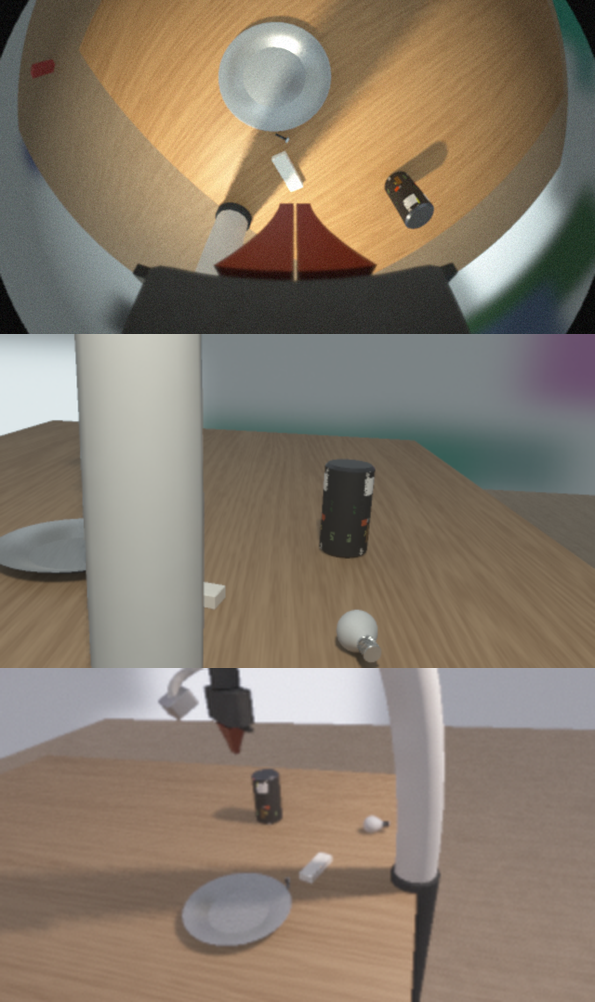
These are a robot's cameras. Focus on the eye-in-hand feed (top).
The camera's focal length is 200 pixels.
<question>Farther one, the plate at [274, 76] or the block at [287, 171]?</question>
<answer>the block</answer>
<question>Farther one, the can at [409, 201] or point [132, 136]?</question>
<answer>point [132, 136]</answer>
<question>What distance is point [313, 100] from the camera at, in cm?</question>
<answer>31.5 centimetres</answer>
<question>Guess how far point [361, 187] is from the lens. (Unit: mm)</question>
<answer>419 millimetres</answer>
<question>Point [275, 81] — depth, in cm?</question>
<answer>30.8 centimetres</answer>
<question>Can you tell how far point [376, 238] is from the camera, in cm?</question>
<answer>50.9 centimetres</answer>
